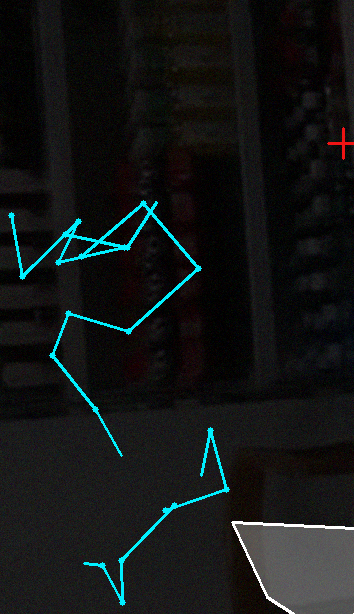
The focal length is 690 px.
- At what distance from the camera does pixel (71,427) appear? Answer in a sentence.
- The estimated depth of pixel (71,427) from the camera is 1.82 meters.
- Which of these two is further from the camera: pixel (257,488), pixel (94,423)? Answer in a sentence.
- Depth comparison of pixel (257,488) and pixel (94,423): the farther is pixel (94,423).
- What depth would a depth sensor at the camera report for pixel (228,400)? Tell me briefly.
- The depth of pixel (228,400) is 1.20 meters.
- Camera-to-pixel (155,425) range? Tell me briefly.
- The camera's distance to pixel (155,425) comes out to 1.83 meters.
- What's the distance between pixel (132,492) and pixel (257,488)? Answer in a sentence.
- Measured point to point, pixel (132,492) and pixel (257,488) are 0.43 meters apart.
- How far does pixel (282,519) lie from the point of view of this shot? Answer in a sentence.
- In this image, the depth of pixel (282,519) is roughly 1.87 meters.
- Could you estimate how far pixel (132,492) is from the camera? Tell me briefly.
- Pixel (132,492) lies at roughly 1.82 meters from the camera.
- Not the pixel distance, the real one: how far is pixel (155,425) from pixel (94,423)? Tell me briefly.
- Pixel (155,425) and pixel (94,423) sit about 0.16 meters from each other.
